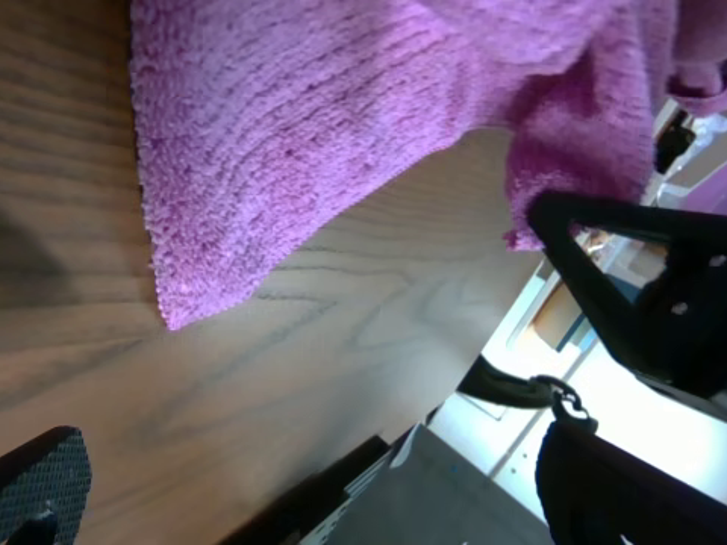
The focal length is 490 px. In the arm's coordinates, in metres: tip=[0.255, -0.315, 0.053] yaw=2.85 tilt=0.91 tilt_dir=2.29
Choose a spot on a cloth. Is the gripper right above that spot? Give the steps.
Cloth: pixel (302, 93)
Spot straight below the gripper: (112, 273)
Gap right in the picture ≈ 0.060 m
Gap up in the picture ≈ 0.026 m
Picture right, in the arm's axes = (cos(yaw), sin(yaw)) = (cos(2.85), sin(2.85)) = (-0.958, 0.287)
Picture up, in the arm's axes = (-sin(yaw), cos(yaw)) = (-0.287, -0.958)
Move = gap right × picture right + gap up × picture up = 0.060 × (-0.958, 0.287) + 0.026 × (-0.287, -0.958) = (-0.065, -0.008) m
New position = tip + move = (0.255, -0.315) + (-0.065, -0.008) = (0.190, -0.323) m
Distance to move = √((-0.065)² + (-0.008)²) = 0.065 m
Lined up (within 0.02 m)? 0.065 ≥ 0.02, so no
